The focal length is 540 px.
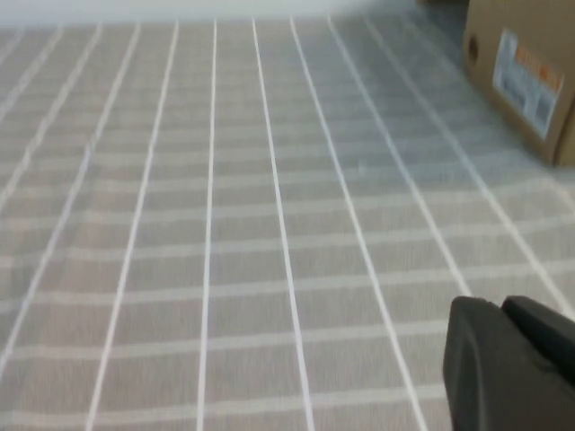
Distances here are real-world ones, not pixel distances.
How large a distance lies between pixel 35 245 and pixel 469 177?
0.298 m

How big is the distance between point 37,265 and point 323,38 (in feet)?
1.471

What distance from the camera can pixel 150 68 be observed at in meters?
0.579

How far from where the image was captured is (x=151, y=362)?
26.9 cm

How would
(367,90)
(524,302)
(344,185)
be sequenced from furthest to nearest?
(367,90), (344,185), (524,302)

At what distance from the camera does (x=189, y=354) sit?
0.273 m

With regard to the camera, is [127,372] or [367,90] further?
[367,90]

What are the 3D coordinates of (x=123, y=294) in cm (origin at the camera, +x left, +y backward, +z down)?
(9.0, -30.7, 3.8)

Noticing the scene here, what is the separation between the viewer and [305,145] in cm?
44.1

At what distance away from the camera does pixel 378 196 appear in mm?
380

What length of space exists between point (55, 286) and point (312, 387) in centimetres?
16.0

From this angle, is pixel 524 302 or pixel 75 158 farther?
pixel 75 158

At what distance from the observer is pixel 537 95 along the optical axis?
40.9 cm

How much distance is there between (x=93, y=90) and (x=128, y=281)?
0.960 ft

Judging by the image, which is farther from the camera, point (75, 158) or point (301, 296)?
point (75, 158)

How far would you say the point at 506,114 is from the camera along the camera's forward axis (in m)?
0.461

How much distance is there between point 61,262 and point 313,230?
0.510ft

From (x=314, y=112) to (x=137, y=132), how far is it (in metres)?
0.155

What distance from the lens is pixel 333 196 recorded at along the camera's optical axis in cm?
38.2

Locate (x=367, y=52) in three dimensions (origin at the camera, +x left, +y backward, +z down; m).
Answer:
(-0.091, -0.607, -0.194)

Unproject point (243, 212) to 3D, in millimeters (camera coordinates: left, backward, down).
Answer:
(28, -369, -11)

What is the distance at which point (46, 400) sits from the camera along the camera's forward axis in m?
0.253

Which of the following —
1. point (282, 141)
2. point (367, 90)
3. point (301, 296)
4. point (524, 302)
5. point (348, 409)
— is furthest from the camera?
point (367, 90)
